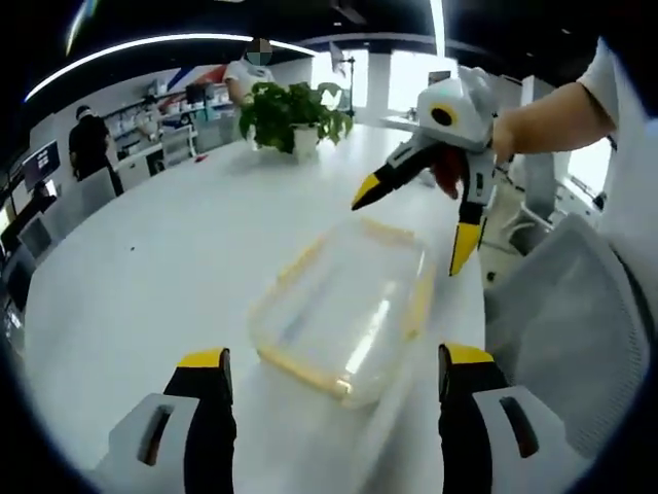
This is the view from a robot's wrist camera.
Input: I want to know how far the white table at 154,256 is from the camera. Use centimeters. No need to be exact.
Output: Around 29 cm.
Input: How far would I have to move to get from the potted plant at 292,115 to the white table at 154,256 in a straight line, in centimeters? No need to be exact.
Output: Estimated: 52 cm.
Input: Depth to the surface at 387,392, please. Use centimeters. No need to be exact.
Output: 16 cm from the camera.
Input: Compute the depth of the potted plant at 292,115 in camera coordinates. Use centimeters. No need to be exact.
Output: It's 56 cm away.
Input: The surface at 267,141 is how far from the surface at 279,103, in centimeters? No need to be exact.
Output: About 16 cm.
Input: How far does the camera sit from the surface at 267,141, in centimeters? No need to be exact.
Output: 65 cm, roughly.
